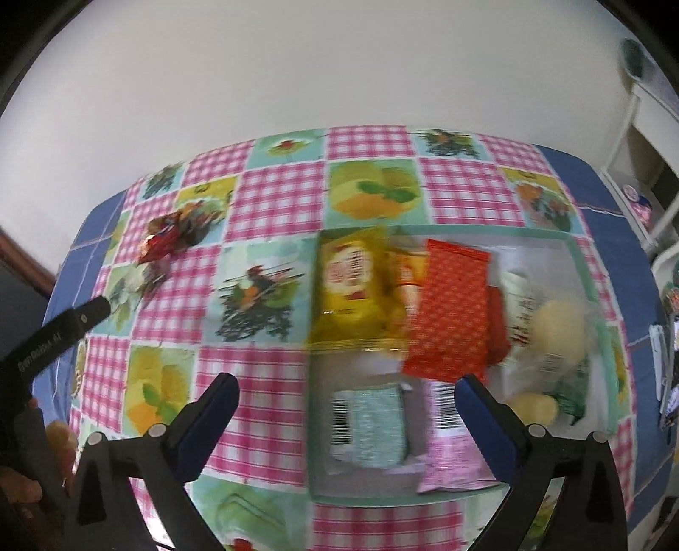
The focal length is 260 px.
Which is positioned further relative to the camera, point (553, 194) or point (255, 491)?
point (553, 194)

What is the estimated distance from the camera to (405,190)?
28.4cm

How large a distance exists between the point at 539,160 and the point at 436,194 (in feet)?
0.825

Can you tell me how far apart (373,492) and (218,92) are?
535 mm

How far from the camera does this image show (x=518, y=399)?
16.9cm

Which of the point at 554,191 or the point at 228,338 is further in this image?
the point at 554,191

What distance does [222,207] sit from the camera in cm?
30.8

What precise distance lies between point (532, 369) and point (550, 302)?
0.205 ft

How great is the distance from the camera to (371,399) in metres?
0.174

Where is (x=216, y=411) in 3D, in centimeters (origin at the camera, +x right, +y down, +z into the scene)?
(-4.7, 4.2, 8.2)

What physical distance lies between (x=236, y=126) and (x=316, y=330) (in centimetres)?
37.6

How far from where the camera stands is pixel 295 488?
17.1cm

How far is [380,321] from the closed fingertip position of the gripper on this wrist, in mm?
60

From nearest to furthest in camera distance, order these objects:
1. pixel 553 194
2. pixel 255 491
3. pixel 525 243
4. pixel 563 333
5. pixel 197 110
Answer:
pixel 563 333 < pixel 255 491 < pixel 525 243 < pixel 553 194 < pixel 197 110

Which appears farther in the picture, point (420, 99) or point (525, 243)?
point (420, 99)

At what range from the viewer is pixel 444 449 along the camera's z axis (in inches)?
5.80

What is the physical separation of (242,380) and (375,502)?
0.505 feet

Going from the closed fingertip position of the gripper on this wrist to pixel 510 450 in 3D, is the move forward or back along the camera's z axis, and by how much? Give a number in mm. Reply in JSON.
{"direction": "back", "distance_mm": 73}

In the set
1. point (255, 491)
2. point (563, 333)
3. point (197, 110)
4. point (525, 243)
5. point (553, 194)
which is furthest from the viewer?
point (197, 110)

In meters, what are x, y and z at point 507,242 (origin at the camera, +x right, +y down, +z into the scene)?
(0.175, -0.060, 0.237)

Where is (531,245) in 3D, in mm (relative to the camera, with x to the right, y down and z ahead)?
(212, -60, 235)

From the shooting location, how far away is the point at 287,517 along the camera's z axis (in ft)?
0.515

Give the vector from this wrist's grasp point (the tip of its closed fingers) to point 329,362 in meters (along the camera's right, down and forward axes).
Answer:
(-0.014, 0.017, 0.085)

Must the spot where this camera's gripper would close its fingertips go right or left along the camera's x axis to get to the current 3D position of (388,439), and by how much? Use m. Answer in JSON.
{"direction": "right", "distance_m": 0.029}

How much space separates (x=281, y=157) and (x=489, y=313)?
332 millimetres

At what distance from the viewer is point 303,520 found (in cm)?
15.5

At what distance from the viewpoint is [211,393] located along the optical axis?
83 mm
